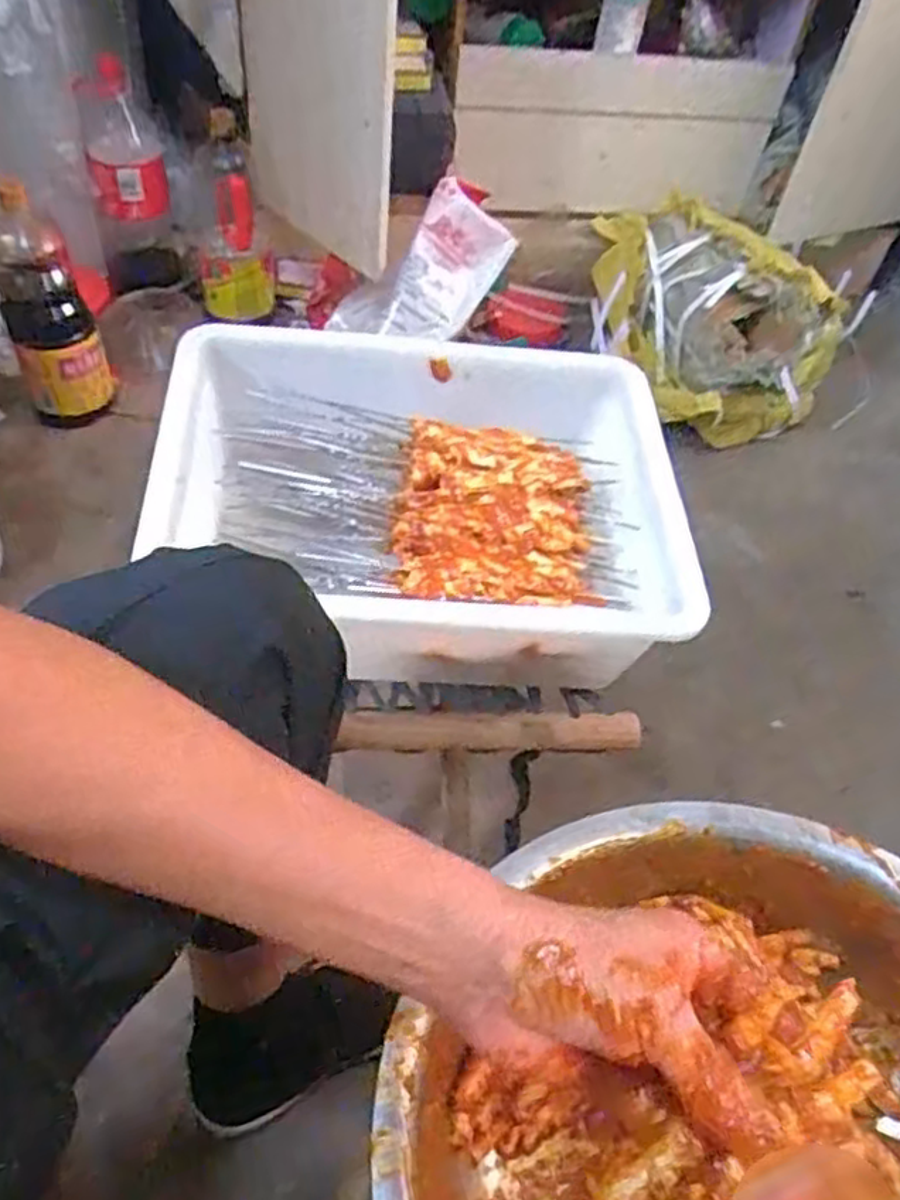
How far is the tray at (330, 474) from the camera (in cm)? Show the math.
Edge pixels: (135, 527), (705, 576)
Physical span ≈ 42.0 cm
Span in the image = √((705 − 135)² + (576 − 527)²) = 572 px
Focal length ≈ 850 px
Distance from the camera = focal length × physical span ÷ span in the image = 850 × 42.0 ÷ 572 = 62.4 cm
